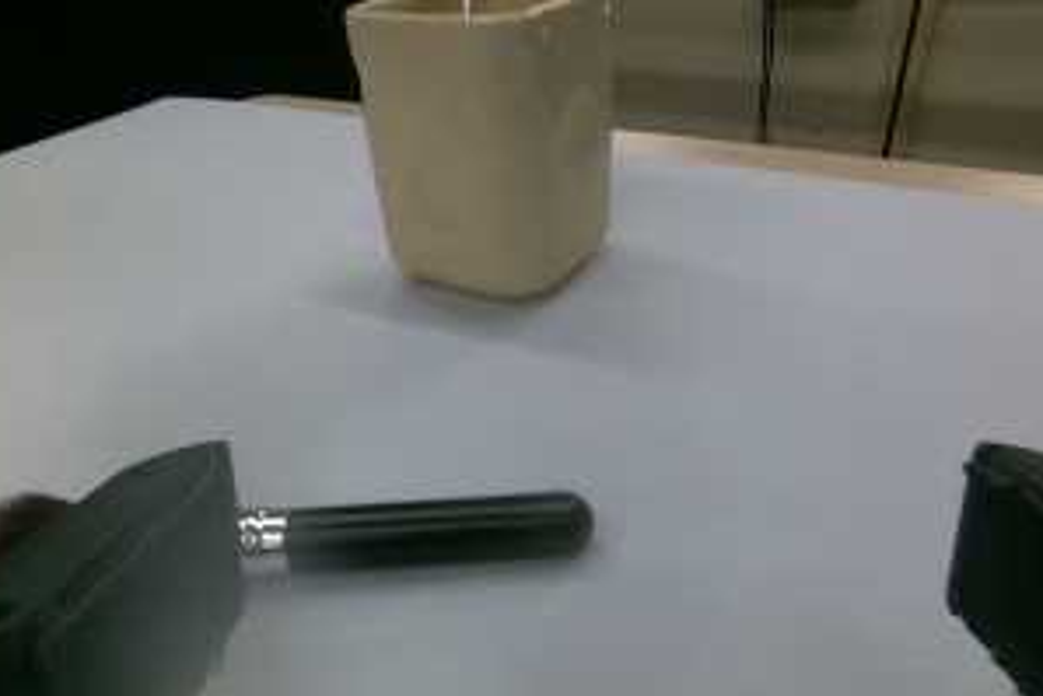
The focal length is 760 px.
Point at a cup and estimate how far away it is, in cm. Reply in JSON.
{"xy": [484, 71], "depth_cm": 25.4}
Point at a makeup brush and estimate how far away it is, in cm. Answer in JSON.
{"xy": [442, 533], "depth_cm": 19.6}
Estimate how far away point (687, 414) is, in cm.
24.8
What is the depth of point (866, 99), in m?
1.346
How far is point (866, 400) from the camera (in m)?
0.247
